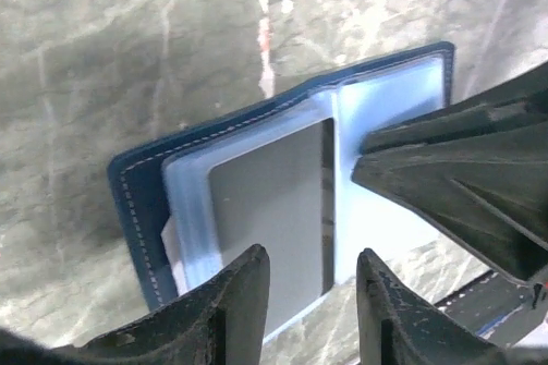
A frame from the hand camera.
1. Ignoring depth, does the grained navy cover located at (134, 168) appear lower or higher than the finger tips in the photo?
higher
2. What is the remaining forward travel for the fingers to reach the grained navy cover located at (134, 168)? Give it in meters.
0.017
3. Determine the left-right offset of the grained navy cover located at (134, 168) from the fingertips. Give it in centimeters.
5.5 to the left
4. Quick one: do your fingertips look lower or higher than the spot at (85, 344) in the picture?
higher
